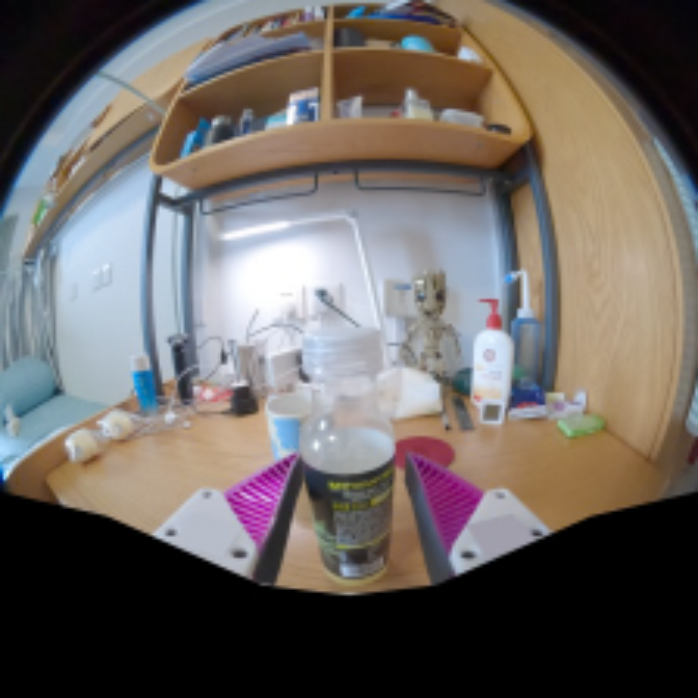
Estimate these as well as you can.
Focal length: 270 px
How far is point [394, 565] from where the picture was taken?
6.4in
Determine the distance from point [391, 397] to point [419, 216].
18.2in
Does point [260, 462] appear deeper in the image than point [391, 397]?
no
What's the distance to point [188, 440] from the camera position?
14.5in
